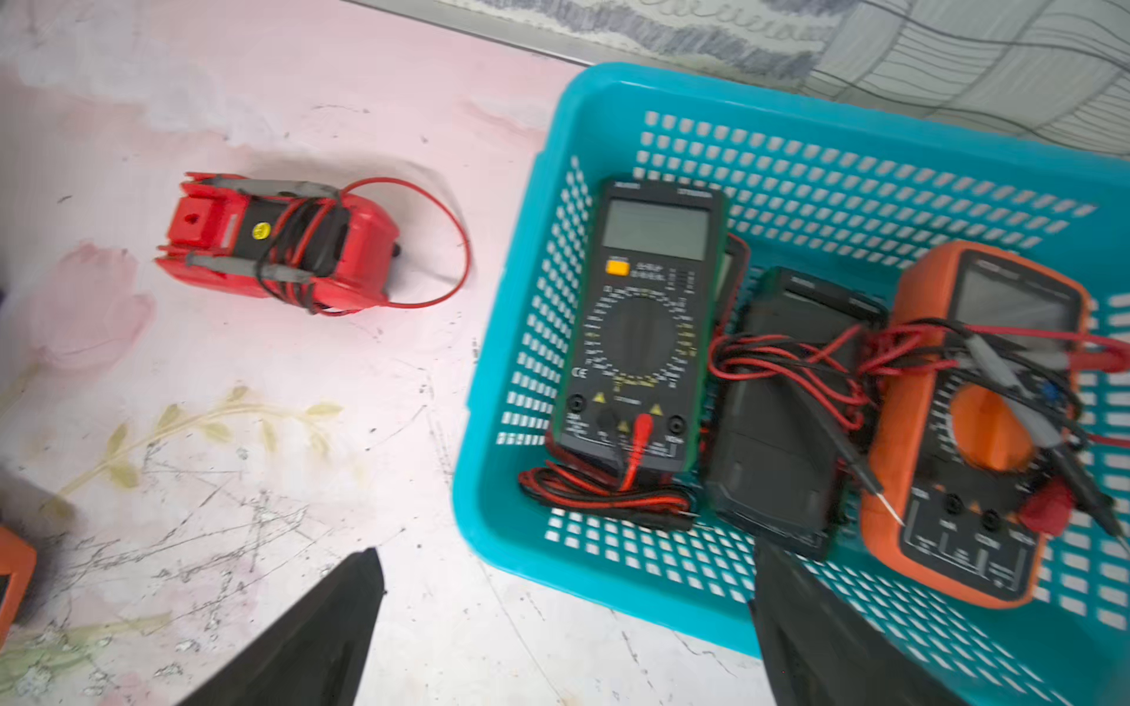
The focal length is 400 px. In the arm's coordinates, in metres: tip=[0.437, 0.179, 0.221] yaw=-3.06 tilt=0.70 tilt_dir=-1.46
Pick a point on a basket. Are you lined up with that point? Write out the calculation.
Basket: at (483, 519)
Where the gripper would land if lowered straight down: (565, 503)
Gap right in the image ≈ -0.040 m
Gap up in the image ≈ -0.005 m
Image right, in the arm's axes = (cos(yaw), sin(yaw)) = (cos(-3.06), sin(-3.06)) = (-0.997, -0.082)
Image up, in the arm's axes = (-sin(yaw), cos(yaw)) = (0.082, -0.997)
Move = gap right × image right + gap up × image up = -0.040 × (-0.997, -0.082) + (-0.005) × (0.082, -0.997) = (0.039, 0.008) m
Target = tip + move = (0.437, 0.179) + (0.039, 0.008) = (0.476, 0.187) m
Distance to move = √(0.039² + 0.008²) = 0.040 m
Lined up (within 0.02 m)? 0.040 ≥ 0.02, so no
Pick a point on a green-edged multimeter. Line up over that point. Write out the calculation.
Green-edged multimeter: at (642, 330)
Where the gripper would land if lowered straight down: (565, 503)
Gap right in the image ≈ 0.044 m
Gap up in the image ≈ 0.090 m
Image right, in the arm's axes = (cos(yaw), sin(yaw)) = (cos(-3.06), sin(-3.06)) = (-0.997, -0.082)
Image up, in the arm's axes = (-sin(yaw), cos(yaw)) = (0.082, -0.997)
Move = gap right × image right + gap up × image up = 0.044 × (-0.997, -0.082) + 0.090 × (0.082, -0.997) = (-0.036, -0.093) m
Target = tip + move = (0.437, 0.179) + (-0.036, -0.093) = (0.401, 0.086) m
Distance to move = √((-0.036)² + (-0.093)²) = 0.100 m
Already lined up (within 0.02 m)? 0.100 ≥ 0.02, so no
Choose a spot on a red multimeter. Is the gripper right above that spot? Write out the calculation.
Red multimeter: at (275, 245)
Where the gripper would land if lowered straight down: (565, 503)
Gap right in the image ≈ -0.196 m
Gap up in the image ≈ 0.150 m
Image right, in the arm's axes = (cos(yaw), sin(yaw)) = (cos(-3.06), sin(-3.06)) = (-0.997, -0.082)
Image up, in the arm's axes = (-sin(yaw), cos(yaw)) = (0.082, -0.997)
Move = gap right × image right + gap up × image up = -0.196 × (-0.997, -0.082) + 0.150 × (0.082, -0.997) = (0.208, -0.133) m
Target = tip + move = (0.437, 0.179) + (0.208, -0.133) = (0.645, 0.046) m
Distance to move = √(0.208² + (-0.133)²) = 0.247 m
Lined up (within 0.02 m)? 0.247 ≥ 0.02, so no
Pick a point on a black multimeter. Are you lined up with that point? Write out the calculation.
Black multimeter: at (783, 428)
Where the gripper would land if lowered straight down: (565, 503)
Gap right in the image ≈ 0.122 m
Gap up in the image ≈ 0.038 m
Image right, in the arm's axes = (cos(yaw), sin(yaw)) = (cos(-3.06), sin(-3.06)) = (-0.997, -0.082)
Image up, in the arm's axes = (-sin(yaw), cos(yaw)) = (0.082, -0.997)
Move = gap right × image right + gap up × image up = 0.122 × (-0.997, -0.082) + 0.038 × (0.082, -0.997) = (-0.119, -0.048) m
Target = tip + move = (0.437, 0.179) + (-0.119, -0.048) = (0.318, 0.131) m
Distance to move = √((-0.119)² + (-0.048)²) = 0.128 m
Lined up (within 0.02 m)? 0.128 ≥ 0.02, so no
